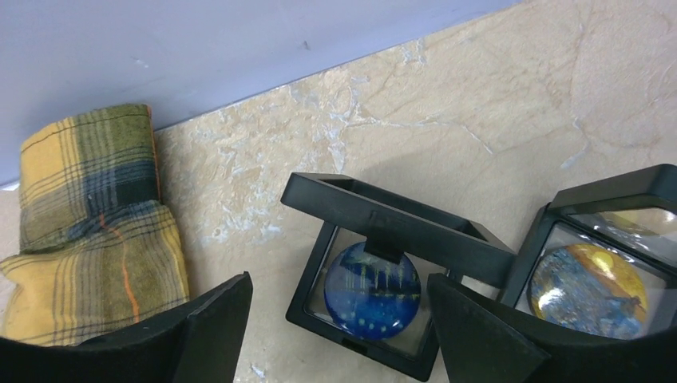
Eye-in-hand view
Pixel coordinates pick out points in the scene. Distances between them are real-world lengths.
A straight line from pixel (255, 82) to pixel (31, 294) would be 15.3 centimetres long.
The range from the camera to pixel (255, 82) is 20.0 centimetres.
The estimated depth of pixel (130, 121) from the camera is 17.9 centimetres.
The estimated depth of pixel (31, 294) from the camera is 16.2 centimetres.
